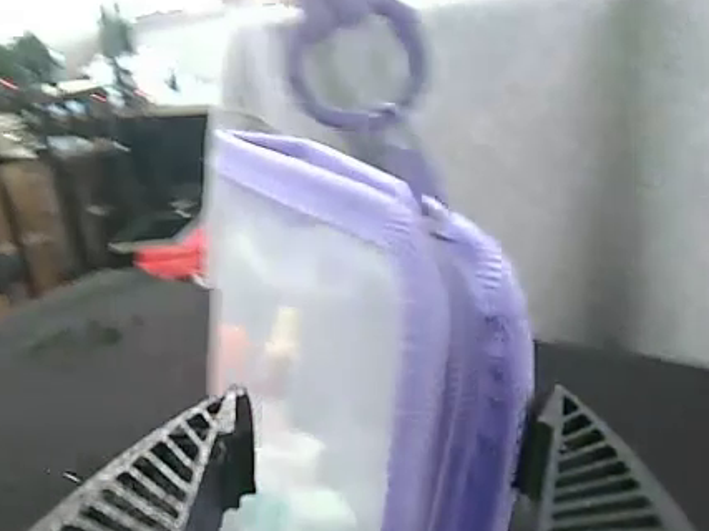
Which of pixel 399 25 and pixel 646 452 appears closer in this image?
pixel 646 452

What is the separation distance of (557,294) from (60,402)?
39.2 cm

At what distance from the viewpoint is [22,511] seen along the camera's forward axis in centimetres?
38.5

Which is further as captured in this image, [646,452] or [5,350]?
[5,350]

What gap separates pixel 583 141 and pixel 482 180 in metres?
0.09

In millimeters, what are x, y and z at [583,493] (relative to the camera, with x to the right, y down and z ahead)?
(31, 31, 101)

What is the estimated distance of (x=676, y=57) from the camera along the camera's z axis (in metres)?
0.55

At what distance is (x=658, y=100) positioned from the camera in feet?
1.85

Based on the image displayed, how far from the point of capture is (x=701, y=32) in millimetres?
545

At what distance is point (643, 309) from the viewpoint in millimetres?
593

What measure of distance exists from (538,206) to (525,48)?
0.12m

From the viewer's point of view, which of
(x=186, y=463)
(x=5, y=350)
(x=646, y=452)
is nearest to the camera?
(x=186, y=463)

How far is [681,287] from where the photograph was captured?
572mm

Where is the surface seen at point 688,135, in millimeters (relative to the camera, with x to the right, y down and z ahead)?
(242, -95, 558)

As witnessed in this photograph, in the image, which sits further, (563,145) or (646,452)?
(563,145)

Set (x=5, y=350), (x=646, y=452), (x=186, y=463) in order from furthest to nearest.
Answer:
(x=5, y=350) > (x=646, y=452) > (x=186, y=463)

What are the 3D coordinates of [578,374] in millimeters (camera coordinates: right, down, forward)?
(134, 65, 450)

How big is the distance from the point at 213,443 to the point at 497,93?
55.2 centimetres

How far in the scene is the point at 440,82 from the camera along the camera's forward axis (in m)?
0.65

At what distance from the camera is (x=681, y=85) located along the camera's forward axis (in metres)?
0.56

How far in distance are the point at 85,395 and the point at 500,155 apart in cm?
37.7

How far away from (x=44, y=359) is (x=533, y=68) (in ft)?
1.44

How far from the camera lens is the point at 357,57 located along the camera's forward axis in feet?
2.25
